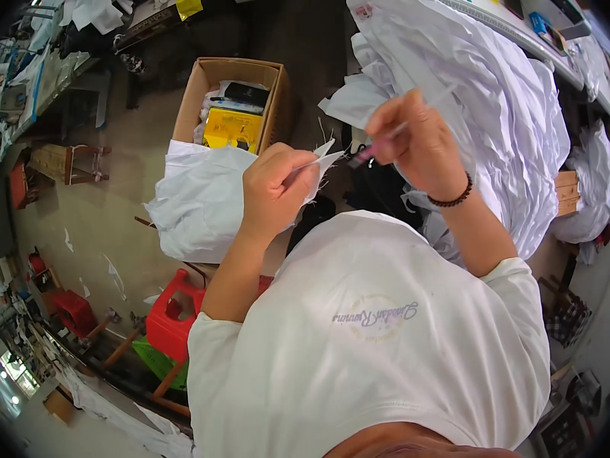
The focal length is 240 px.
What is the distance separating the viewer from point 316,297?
21.3 centimetres

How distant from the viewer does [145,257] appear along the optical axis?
167.8cm

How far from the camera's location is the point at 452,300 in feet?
0.57

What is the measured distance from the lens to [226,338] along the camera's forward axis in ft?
0.84

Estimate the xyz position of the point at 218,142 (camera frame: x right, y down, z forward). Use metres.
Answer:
(-0.268, -0.268, 0.658)

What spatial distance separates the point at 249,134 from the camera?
2.116ft

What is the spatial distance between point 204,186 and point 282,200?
0.42 meters

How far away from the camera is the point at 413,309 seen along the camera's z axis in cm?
18.0

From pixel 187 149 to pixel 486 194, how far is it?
805 mm

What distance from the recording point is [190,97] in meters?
0.59

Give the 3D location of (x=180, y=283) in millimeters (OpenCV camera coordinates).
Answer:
(-795, 347, 1319)

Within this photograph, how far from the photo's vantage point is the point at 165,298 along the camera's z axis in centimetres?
125.3

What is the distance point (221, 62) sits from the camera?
54.6 centimetres

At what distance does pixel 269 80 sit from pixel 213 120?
213 mm

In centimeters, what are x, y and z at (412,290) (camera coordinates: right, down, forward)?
(9.9, 5.7, 19.6)

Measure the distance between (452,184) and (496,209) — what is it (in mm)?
391
